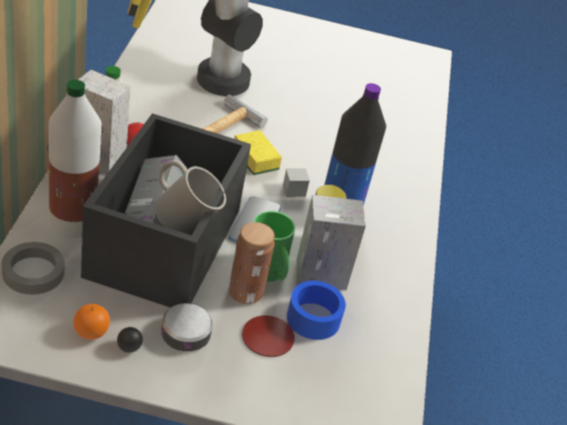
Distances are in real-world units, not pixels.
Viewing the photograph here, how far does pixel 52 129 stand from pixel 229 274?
412 millimetres

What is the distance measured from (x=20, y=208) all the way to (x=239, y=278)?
1.06 metres

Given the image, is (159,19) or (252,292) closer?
(252,292)

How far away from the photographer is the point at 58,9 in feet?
7.75

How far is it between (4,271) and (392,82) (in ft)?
3.69

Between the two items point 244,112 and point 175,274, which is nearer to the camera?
point 175,274

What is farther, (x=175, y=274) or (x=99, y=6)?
(x=99, y=6)

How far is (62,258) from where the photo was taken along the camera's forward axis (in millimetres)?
1633

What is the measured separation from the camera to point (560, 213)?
3.28m

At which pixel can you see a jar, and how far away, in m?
(251,263), 1.584 m

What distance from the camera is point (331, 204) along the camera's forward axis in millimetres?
1649

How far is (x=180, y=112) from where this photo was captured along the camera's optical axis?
81.26 inches

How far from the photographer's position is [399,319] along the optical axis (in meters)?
1.69

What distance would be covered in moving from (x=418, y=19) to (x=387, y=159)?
230.3 centimetres

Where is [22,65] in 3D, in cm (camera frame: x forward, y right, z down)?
(220.4, -62.3, -35.2)

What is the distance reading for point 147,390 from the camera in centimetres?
147.9

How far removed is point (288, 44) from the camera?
2.36m

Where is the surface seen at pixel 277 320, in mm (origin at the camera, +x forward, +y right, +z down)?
(1635, -10, 191)
